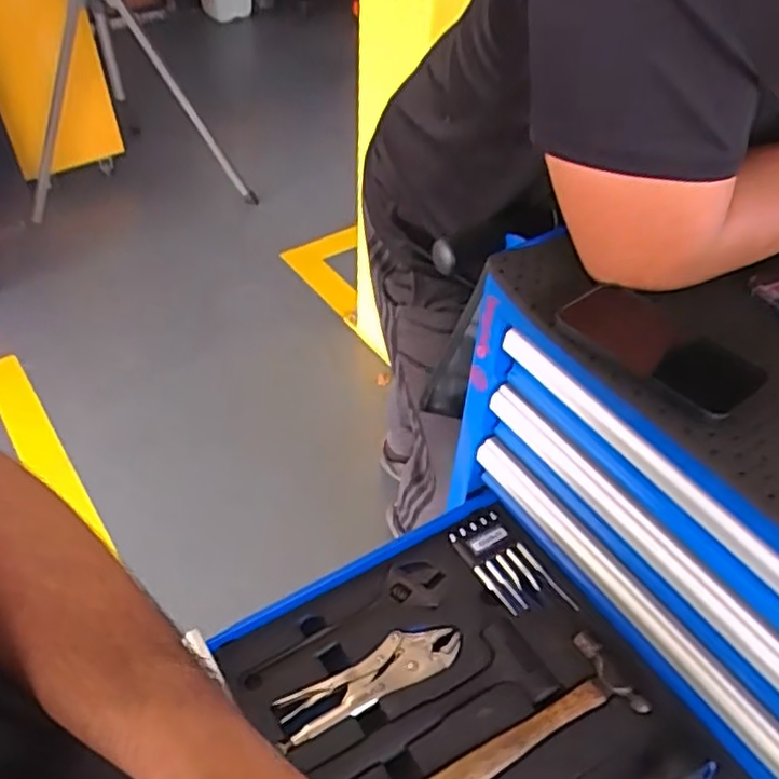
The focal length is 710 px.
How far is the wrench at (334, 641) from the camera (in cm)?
75.9
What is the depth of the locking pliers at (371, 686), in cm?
71.4
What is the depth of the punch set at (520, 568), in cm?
79.0
